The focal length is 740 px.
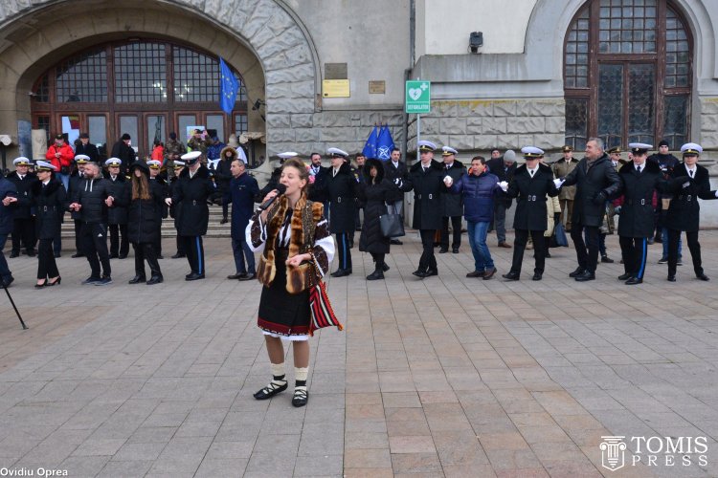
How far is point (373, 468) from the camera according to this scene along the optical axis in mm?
4156

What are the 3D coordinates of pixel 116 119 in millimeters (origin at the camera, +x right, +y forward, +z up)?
(-7136, 21828, 3504)

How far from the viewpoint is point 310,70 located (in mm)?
19312

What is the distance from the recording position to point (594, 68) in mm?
17297

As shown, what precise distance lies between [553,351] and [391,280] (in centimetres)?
451

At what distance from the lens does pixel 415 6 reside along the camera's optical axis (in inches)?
723

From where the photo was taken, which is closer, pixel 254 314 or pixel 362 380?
pixel 362 380

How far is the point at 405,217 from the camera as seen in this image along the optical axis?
18688 mm

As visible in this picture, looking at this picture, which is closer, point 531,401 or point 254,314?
point 531,401

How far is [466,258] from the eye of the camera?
1329 centimetres

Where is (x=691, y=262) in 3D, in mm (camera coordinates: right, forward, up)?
(5647, 12602, -398)

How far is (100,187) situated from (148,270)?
6.92ft

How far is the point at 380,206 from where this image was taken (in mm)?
10859

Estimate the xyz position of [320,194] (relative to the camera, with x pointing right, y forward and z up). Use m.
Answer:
(-0.62, 11.88, 0.71)

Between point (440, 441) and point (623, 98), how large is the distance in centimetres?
1481

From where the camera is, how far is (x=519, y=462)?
13.8 ft

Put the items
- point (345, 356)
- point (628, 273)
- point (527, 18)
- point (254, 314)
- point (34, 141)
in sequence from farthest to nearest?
point (34, 141)
point (527, 18)
point (628, 273)
point (254, 314)
point (345, 356)

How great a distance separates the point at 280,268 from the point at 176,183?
664cm

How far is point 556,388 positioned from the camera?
5609 millimetres

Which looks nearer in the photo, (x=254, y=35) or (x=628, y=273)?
(x=628, y=273)

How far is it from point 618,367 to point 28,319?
6525 millimetres

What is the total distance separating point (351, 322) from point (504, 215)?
8.49 meters

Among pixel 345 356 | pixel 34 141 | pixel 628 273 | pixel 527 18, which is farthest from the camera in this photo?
pixel 34 141
